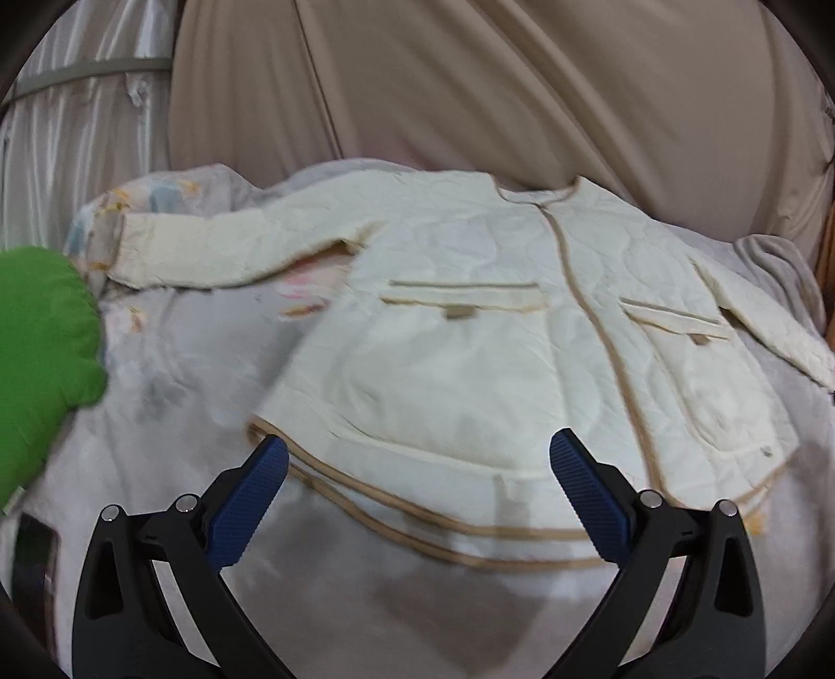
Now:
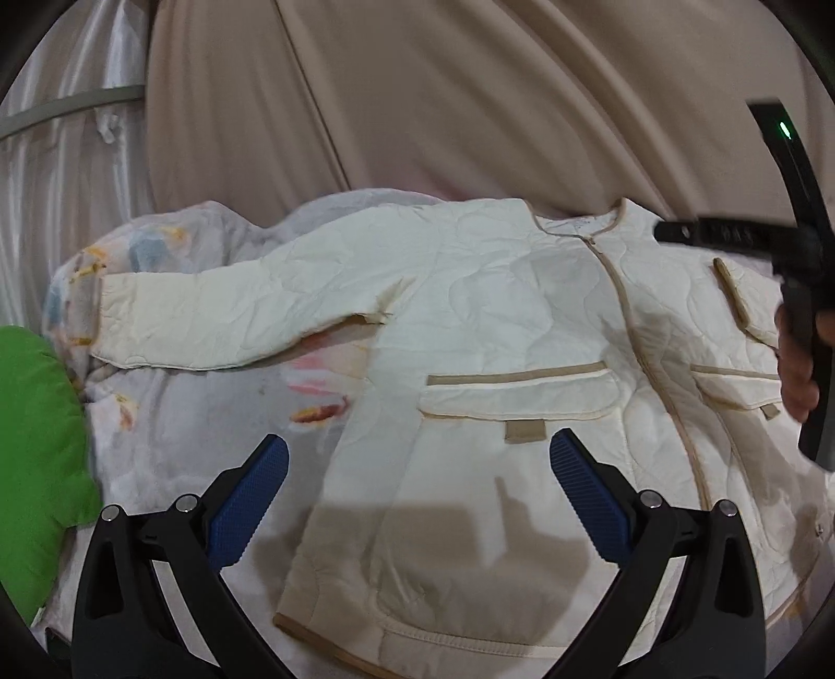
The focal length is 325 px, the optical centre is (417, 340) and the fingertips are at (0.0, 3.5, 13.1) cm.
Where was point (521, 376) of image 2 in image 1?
[464, 285]
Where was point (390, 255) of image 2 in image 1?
[370, 205]
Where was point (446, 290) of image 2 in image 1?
[413, 229]
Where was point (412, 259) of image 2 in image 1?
[388, 208]
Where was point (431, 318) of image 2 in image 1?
[398, 246]
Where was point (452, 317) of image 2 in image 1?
[414, 246]
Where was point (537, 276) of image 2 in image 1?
[490, 226]
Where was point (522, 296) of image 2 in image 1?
[474, 237]
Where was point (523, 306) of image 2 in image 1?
[474, 244]
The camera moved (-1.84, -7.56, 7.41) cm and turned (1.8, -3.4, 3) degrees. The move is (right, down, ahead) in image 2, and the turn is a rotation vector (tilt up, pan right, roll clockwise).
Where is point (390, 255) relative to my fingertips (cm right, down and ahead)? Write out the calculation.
In image 1: (370, 205)
Lens distortion: too large to triangulate
Estimated depth ≈ 35.8 cm
Right of the camera ≈ -3.1 cm
Down from the camera ≈ -9.6 cm
From the fingertips = (right, down, depth) − fingertips = (-3.1, -9.6, 35.8) − (0.0, 3.5, 13.1) = (-3.1, -13.1, 22.7) cm
Between the fingers? no
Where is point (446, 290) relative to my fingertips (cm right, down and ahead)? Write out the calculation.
In image 1: (413, 229)
Lens distortion: too large to triangulate
Estimated depth ≈ 31.8 cm
Right of the camera = (x − centre x) × depth / focal length = (446 − 417) × 31.8 / 325 = 2.8 cm
Down from the camera = (y − centre y) × depth / focal length = (290 − 340) × 31.8 / 325 = -4.9 cm
From the fingertips = (right, down, depth) − fingertips = (2.8, -4.9, 31.8) − (0.0, 3.5, 13.1) = (2.8, -8.4, 18.7) cm
Between the fingers? no
